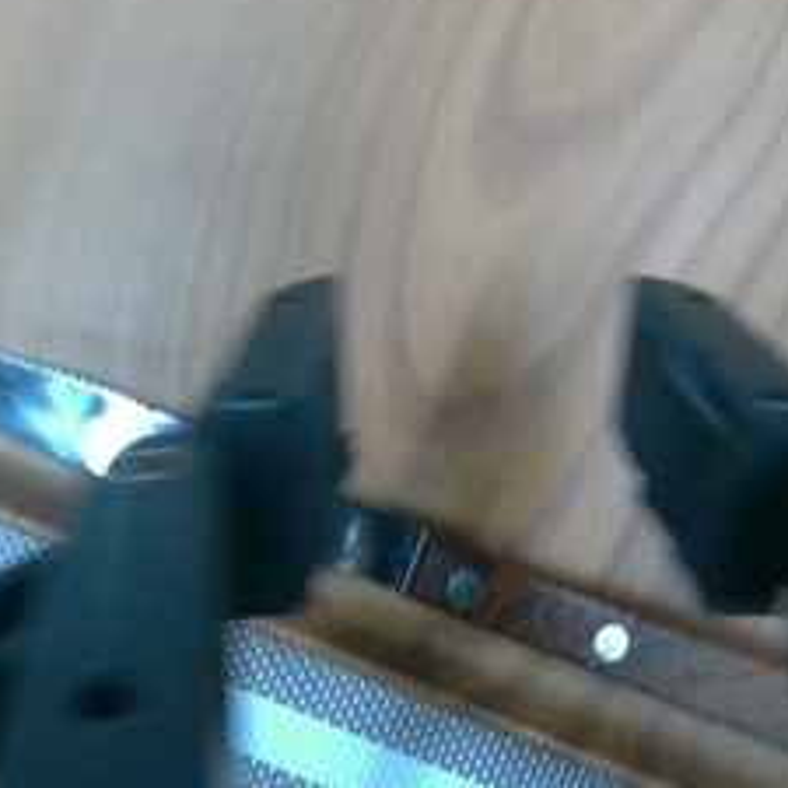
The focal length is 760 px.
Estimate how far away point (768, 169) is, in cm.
14.5
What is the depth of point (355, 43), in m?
0.14
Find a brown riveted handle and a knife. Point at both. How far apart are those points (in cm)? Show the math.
Brown riveted handle: pixel (478, 586), depth ≈ 14.0 cm
Knife: pixel (26, 397), depth ≈ 14.0 cm
Offset in the image plane ≈ 9.1 cm
Depth offset = 14.0 - 14.0 = 0.0 cm
Distance = sqrt(offset in the image plane^2 + depth offset^2) = sqrt(9.1^2 + 0.0^2) = 9.1 cm
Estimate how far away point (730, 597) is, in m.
0.08
